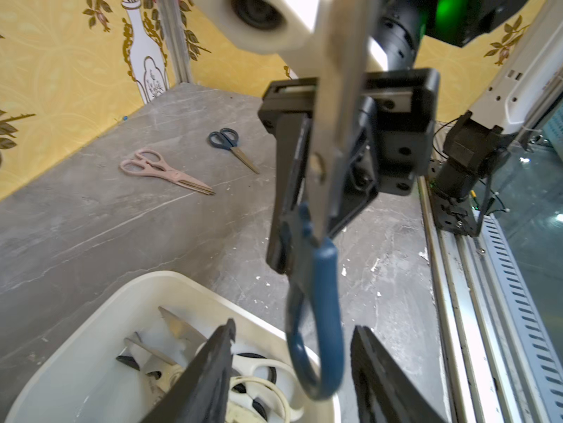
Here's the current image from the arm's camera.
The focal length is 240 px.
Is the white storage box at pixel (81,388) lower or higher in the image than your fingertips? lower
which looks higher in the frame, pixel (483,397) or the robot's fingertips the robot's fingertips
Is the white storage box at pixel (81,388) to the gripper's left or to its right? left
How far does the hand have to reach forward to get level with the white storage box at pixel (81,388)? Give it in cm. 6.8cm
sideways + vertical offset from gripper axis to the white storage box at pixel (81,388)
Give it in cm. 20.3cm left / 16.6cm down
